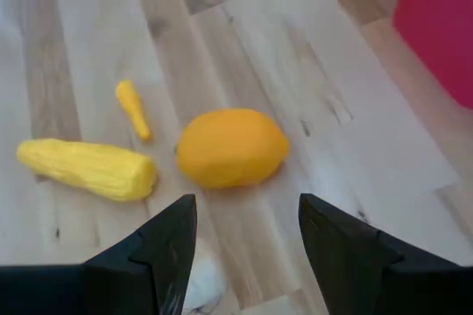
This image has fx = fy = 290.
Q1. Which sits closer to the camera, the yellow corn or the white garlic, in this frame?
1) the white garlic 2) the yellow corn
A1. 1

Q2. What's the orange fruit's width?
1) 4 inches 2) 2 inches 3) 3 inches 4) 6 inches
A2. 2

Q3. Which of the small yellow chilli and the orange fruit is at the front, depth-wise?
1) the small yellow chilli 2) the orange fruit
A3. 2

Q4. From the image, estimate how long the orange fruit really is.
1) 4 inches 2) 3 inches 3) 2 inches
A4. 2

